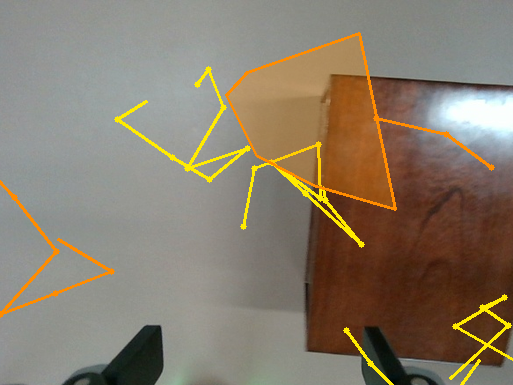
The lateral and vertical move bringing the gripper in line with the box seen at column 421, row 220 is 0.17m to the right and 0.03m up.
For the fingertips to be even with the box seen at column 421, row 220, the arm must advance 0.24m.
